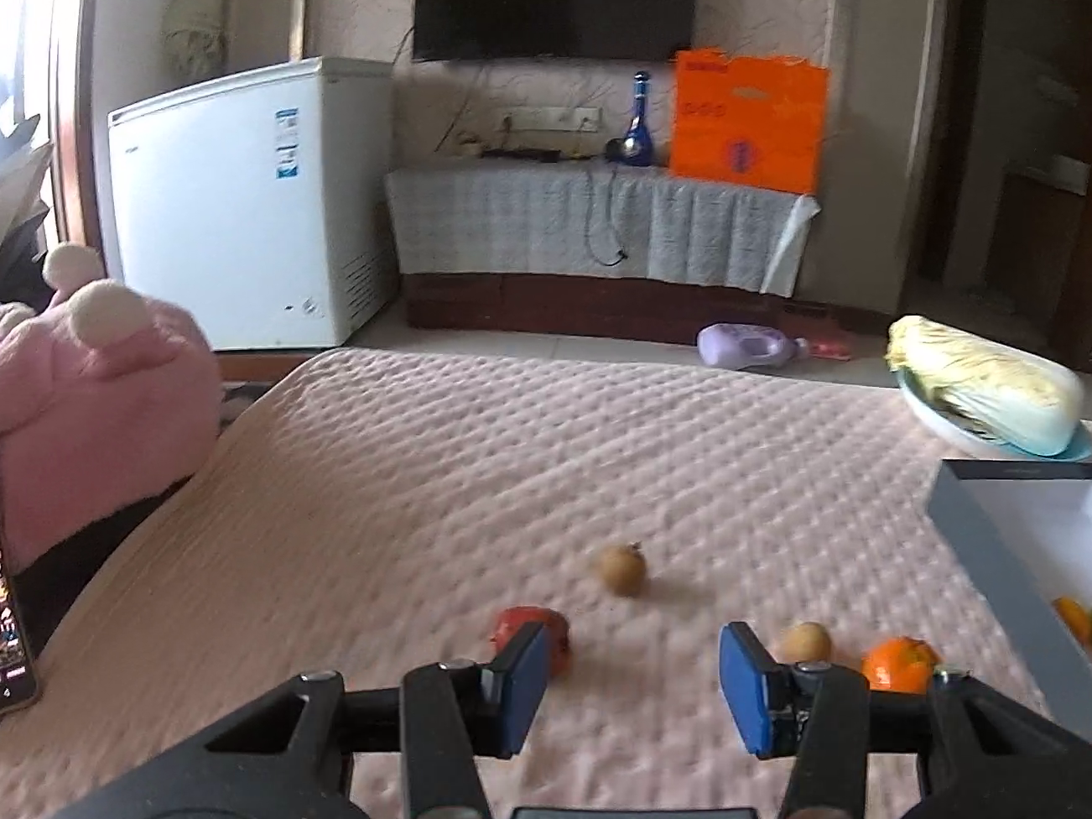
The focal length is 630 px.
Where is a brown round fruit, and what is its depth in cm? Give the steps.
Location: (623, 571)
Edges: (622, 544), (622, 597)
Span in pixels = 597 - 544 = 53 px
True span ~ 2.8 cm
Depth = focal length * true span / span in pixels = 630 * 2.8 / 53 = 33.3 cm
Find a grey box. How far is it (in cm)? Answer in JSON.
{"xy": [974, 535], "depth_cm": 35.0}
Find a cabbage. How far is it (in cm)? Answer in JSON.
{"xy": [986, 393], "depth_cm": 48.4}
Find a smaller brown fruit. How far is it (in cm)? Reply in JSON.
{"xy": [806, 640], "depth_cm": 28.5}
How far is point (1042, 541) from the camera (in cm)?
38.5
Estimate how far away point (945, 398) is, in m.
0.527
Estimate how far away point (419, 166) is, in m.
1.688
